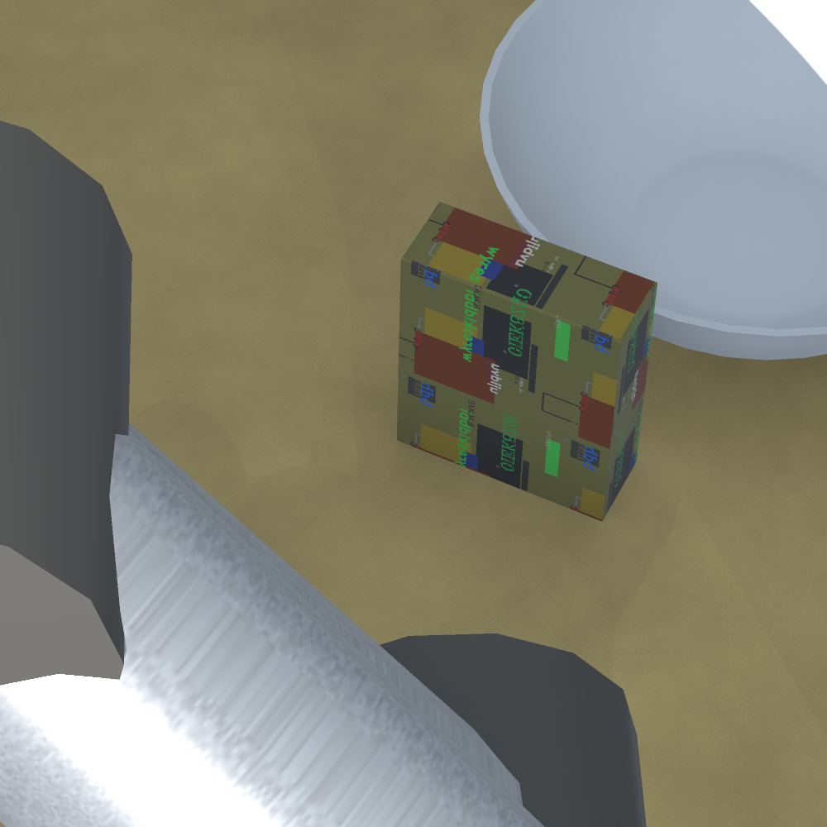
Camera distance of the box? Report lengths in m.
Approximately 0.965 meters.
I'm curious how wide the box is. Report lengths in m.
Probably around 0.083 meters.
